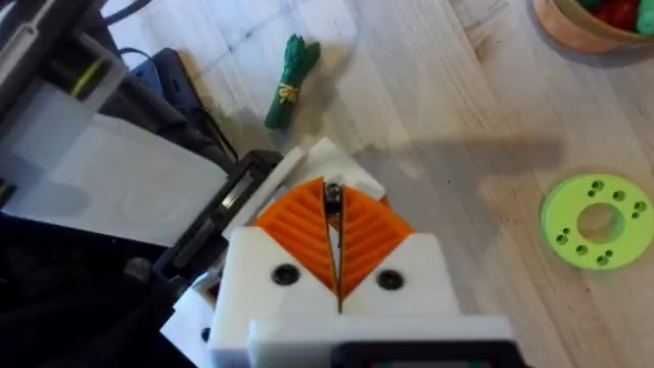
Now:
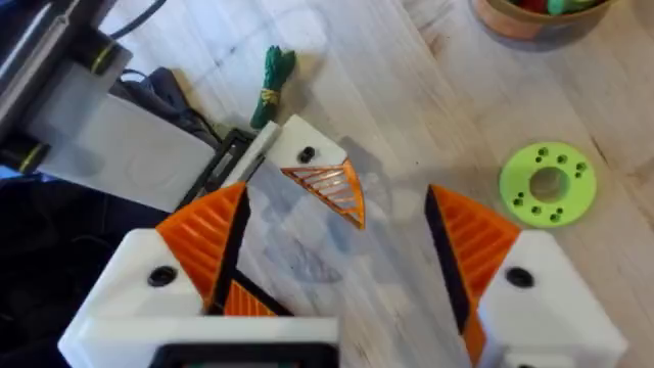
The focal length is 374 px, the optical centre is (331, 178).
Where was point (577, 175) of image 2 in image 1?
[634, 215]
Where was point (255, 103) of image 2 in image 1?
[271, 98]
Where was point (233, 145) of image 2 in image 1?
[249, 171]
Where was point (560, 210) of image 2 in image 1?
[609, 252]
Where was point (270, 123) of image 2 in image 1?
[295, 148]
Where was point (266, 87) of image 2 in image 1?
[284, 82]
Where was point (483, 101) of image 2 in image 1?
[532, 119]
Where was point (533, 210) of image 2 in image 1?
[579, 249]
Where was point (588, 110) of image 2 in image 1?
[653, 140]
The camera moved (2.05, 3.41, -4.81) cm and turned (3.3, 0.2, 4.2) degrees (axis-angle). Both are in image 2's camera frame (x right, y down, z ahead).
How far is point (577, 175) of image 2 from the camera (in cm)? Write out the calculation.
Same point in image 1: (634, 215)
Lens distortion: small
With the camera's turn undone = (634, 215) rotated by (-3.3, -0.2, -4.2) degrees = (636, 214)
Shift in x = 636 - 577 = 59 px
Pixels from centre = 636 - 331 = 305 px
Depth = (focal length * move right - pixels from centre * move ahead) / shift = (374 * 2.05 - 305 * (-4.81)) / 59 = (766.7 - (-1467.05)) / 59 = 2233.75 / 59 = 37.9 cm
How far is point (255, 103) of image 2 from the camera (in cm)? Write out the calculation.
Same point in image 1: (271, 98)
Lens distortion: small
With the camera's turn undone = (271, 98) rotated by (-3.3, -0.2, -4.2) degrees = (265, 125)
Shift in y = 125 - 103 = 22 px
Pixels from centre = 125 - 178 = -53 px
Depth = (focal length * move down - pixels from centre * move ahead) / shift = (374 * 3.41 - (-53) * (-4.81)) / 22 = (1275.34 - 254.93) / 22 = 1020.41 / 22 = 46.4 cm
